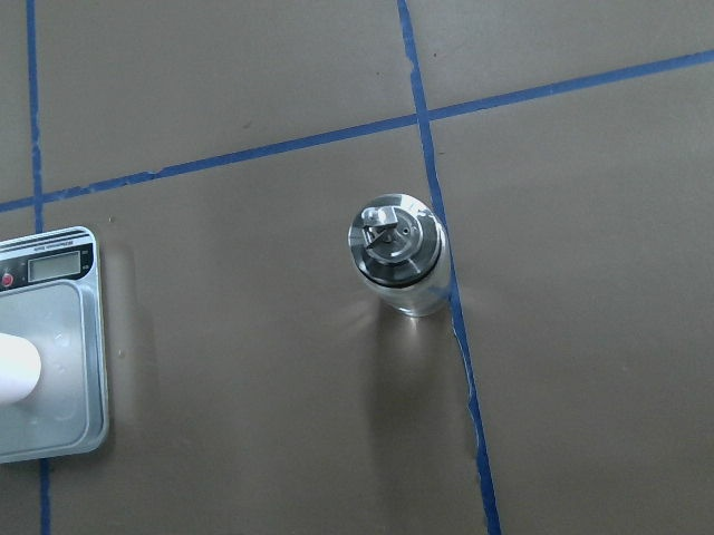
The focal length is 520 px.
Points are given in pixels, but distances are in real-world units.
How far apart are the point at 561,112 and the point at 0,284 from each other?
1.783 feet

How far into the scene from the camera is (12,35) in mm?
561

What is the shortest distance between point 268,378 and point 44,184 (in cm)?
31.0

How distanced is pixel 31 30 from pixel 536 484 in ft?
2.205

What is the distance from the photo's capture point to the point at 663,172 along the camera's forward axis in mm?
430

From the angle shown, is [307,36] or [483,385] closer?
[483,385]

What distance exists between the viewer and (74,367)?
0.451 m

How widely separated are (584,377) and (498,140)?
0.697 ft

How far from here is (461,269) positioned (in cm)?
44.3

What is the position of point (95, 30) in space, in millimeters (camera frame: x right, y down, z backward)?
(-278, -249, -544)

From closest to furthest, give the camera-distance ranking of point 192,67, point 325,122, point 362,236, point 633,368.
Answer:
point 362,236 → point 633,368 → point 325,122 → point 192,67

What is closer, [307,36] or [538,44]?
[538,44]

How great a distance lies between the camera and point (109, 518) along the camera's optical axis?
0.458 metres

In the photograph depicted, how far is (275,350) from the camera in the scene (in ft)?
1.503

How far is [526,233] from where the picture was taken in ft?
1.442

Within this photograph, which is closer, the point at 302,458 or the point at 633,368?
the point at 633,368

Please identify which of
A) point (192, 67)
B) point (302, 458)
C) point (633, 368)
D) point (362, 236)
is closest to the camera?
point (362, 236)

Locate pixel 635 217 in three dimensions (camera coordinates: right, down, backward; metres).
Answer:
(0.230, -0.040, -0.427)

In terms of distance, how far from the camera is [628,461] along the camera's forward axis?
1.309ft

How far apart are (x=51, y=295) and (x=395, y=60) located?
0.381m

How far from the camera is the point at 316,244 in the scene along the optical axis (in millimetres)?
467

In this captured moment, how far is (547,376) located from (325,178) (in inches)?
10.11

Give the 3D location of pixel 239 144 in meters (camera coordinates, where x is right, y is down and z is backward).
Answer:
(-0.114, -0.117, -0.496)
